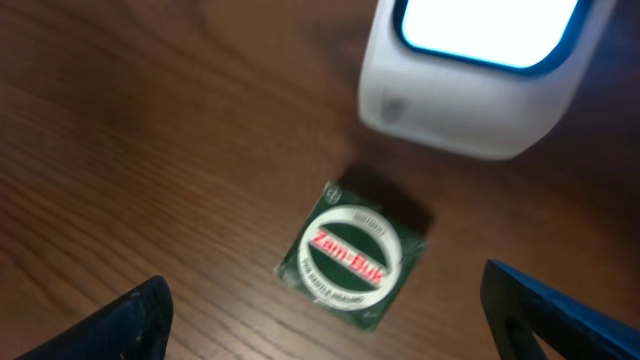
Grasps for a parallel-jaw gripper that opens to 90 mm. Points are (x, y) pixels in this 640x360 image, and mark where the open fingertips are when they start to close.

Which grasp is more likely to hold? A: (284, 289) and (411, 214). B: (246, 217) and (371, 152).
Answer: A

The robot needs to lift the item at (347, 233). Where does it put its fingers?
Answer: [[292, 216], [415, 293]]

